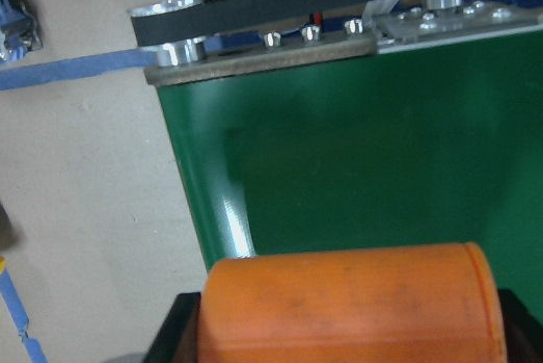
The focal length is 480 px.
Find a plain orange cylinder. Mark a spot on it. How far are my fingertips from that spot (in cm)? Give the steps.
Where the fingertips would meet: at (340, 303), depth ≈ 16.0 cm
Plain orange cylinder: at (402, 311), depth ≈ 12.4 cm
Ahead = object depth - fingertip depth = 12.4 - 16.0 = -3.6 cm
Right of the fingertips ≈ 1.3 cm
Down from the fingertips ≈ -1.1 cm
Straight-line distance = sqrt(ahead^2 + right^2 + down^2) = sqrt((-3.6)^2 + 1.3^2 + (-1.1)^2) = 4.0 cm
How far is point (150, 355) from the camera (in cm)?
11.4
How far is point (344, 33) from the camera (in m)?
0.167
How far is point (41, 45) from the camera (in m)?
0.234
